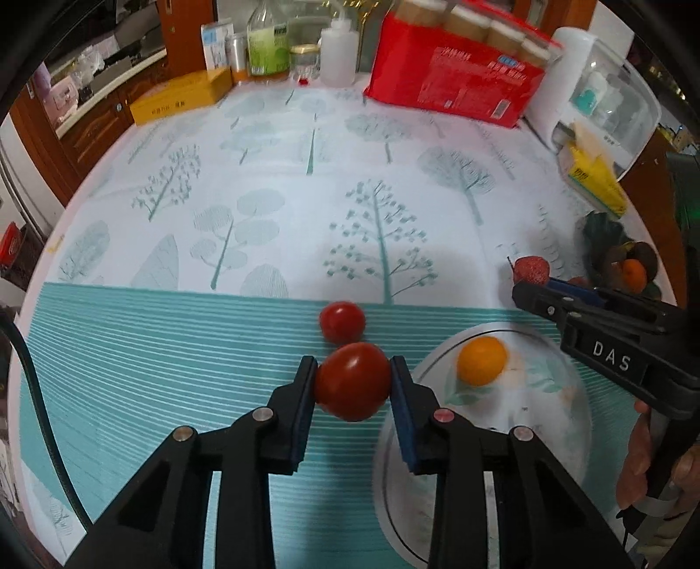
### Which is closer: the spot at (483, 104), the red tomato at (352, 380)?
The red tomato at (352, 380) is closest.

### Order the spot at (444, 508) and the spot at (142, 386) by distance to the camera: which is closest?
The closer one is the spot at (444, 508).

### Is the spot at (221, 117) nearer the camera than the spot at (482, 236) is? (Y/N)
N

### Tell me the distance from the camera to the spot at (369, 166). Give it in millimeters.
The camera is 248 mm from the spot at (369, 166).

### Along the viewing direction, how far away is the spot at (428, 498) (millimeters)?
About 127 mm.

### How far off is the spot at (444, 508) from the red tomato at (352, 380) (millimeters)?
Approximately 63 mm.

